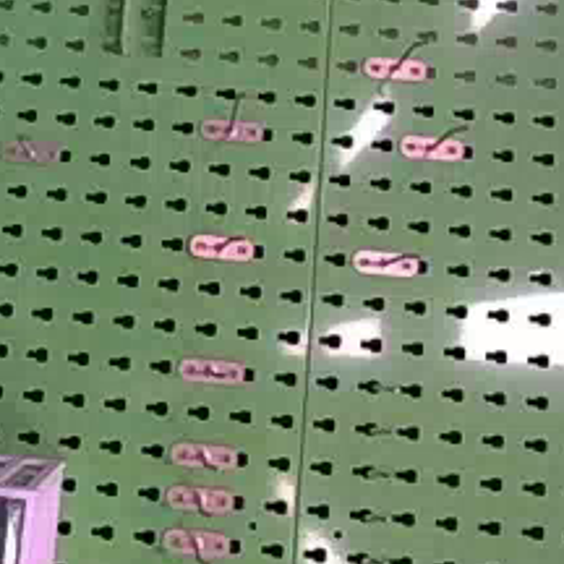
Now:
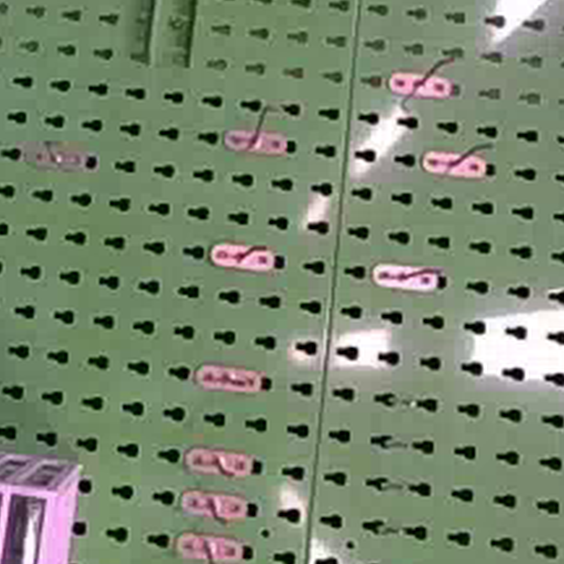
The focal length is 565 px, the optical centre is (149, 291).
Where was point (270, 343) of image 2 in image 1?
[252, 334]
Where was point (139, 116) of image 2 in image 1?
[113, 108]
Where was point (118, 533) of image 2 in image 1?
[104, 531]
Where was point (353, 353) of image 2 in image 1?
[336, 342]
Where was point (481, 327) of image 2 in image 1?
[463, 311]
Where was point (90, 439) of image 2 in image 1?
[72, 438]
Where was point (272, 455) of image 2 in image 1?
[257, 447]
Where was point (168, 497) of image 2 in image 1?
[153, 493]
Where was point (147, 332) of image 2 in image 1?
[127, 327]
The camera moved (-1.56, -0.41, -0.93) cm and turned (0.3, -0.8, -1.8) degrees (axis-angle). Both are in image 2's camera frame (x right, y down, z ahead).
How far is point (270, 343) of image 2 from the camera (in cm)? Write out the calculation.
In image 1: (252, 334)
Lens distortion: small
With the camera's turn undone = (252, 334) rotated by (-0.3, 0.8, 1.8) degrees = (259, 340)
Disparity in x = 259 - 270 = -11 px
Pixels from centre = 259 - 149 = 110 px
Depth = (focal length * move right - pixels from centre * move ahead) / disparity = (565 * (-1.56) - 110 * (-0.93)) / (-11) = (-881.4 - (-102.3)) / (-11) = -779.1 / (-11) = 70.8 cm
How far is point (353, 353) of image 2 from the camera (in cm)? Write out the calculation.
In image 1: (336, 342)
Lens distortion: small
With the camera's turn undone = (336, 342) rotated by (-0.3, 0.8, 1.8) degrees = (343, 351)
Disparity in x = 343 - 353 = -10 px
Pixels from centre = 343 - 149 = 194 px
Depth = (focal length * move right - pixels from centre * move ahead) / disparity = (565 * (-1.56) - 194 * (-0.93)) / (-10) = (-881.4 - (-180.42)) / (-10) = -700.98 / (-10) = 70.1 cm
